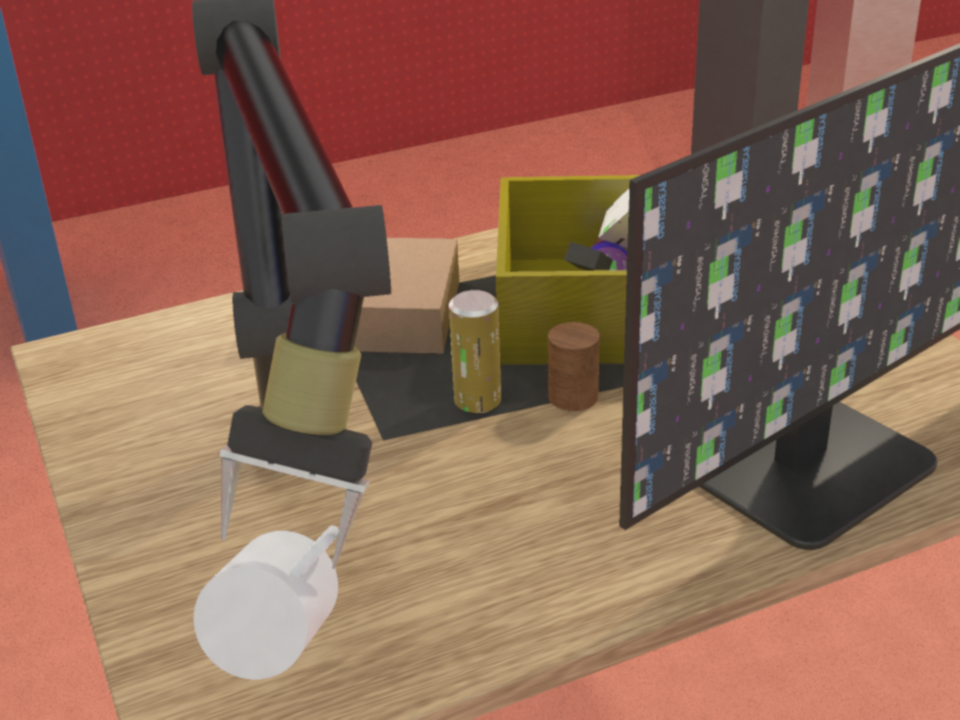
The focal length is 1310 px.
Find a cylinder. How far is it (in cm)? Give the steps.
Location: (573, 366)
Edges: (573, 322), (573, 410)
Span in pixels = 410 - 322 = 88 px
Actual span ≈ 9.8 cm
Distance = focal length × actual span / span in pixels = 1310 × 9.8 / 88 = 145.9 cm
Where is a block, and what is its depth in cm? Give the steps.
Location: (587, 258)
Edges: (567, 252), (610, 266)
Span in pixels = √((610 - 567)² + (266 - 252)²) = 45 px
Actual span ≈ 5.6 cm
Distance = focal length × actual span / span in pixels = 1310 × 5.6 / 45 = 163.0 cm
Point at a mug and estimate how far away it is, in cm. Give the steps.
Location: (267, 603)
Edges: (218, 666), (312, 540)
Span in pixels = √((312 - 218)² + (666 - 540)²) = 157 px
Actual span ≈ 12.6 cm
Distance = focal length × actual span / span in pixels = 1310 × 12.6 / 157 = 105.1 cm
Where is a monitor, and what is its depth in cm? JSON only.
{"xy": [792, 305], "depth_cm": 119.9}
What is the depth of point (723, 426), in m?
1.21
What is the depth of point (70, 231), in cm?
379.2
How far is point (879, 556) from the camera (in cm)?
127.5
